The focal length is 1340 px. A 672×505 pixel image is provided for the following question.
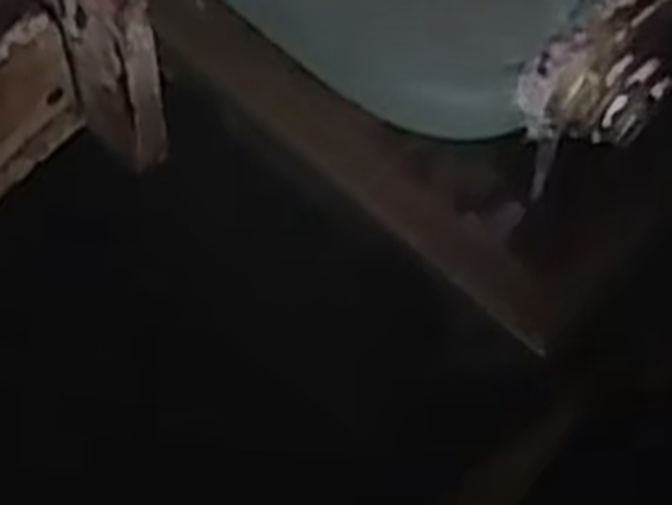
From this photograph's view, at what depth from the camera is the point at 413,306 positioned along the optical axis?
3.676 feet

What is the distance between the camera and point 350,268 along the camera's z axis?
3.656 ft

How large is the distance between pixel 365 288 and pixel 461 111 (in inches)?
26.74

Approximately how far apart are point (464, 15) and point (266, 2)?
0.073 m

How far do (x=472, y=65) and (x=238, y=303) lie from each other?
2.355 feet

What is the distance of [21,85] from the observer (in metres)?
0.469

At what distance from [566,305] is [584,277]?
0.018 m

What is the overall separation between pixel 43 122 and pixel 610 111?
0.214 meters

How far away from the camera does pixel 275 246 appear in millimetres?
1108

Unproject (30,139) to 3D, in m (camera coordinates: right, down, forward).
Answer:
(-0.119, -0.044, 0.514)

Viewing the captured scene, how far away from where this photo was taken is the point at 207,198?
107.8 cm

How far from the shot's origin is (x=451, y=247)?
74.4 cm

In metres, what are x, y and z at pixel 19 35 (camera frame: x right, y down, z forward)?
(-0.111, -0.076, 0.461)

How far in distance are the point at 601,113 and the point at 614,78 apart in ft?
0.041

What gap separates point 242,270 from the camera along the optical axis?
1.112 meters

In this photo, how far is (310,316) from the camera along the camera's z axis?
3.716 feet

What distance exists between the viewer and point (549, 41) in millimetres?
424

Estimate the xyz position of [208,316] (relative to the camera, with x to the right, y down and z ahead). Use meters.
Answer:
(-0.107, 0.053, 1.129)
